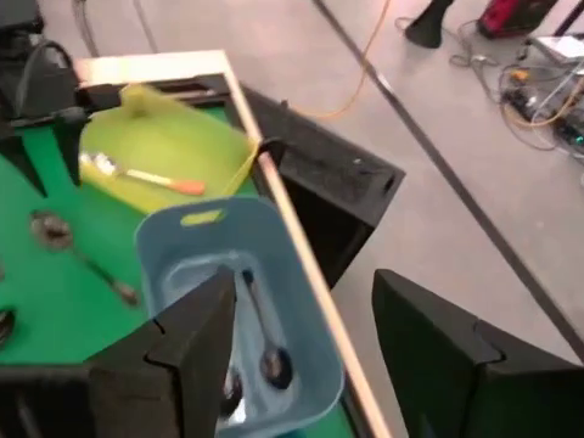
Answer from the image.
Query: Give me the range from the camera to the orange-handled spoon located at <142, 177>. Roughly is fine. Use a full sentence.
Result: The camera sees the orange-handled spoon located at <142, 177> at a depth of 63 cm.
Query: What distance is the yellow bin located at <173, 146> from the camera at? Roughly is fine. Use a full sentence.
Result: Relative to the camera, the yellow bin located at <173, 146> sits at a depth of 69 cm.
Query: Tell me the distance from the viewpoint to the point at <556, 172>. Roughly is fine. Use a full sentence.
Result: Seen from the camera, the point at <556, 172> lies at a depth of 222 cm.
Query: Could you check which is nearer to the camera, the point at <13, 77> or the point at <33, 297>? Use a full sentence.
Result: In this photo, of the point at <13, 77> and the point at <33, 297>, the one closer to the camera is the point at <13, 77>.
